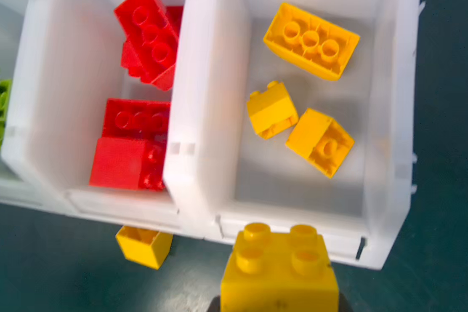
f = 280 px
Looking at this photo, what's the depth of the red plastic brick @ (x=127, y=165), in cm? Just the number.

19.3

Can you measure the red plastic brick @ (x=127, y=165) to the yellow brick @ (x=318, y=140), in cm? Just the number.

13.3

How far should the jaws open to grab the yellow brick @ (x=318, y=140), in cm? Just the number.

4.1

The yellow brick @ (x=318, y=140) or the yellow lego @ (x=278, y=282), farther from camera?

yellow brick

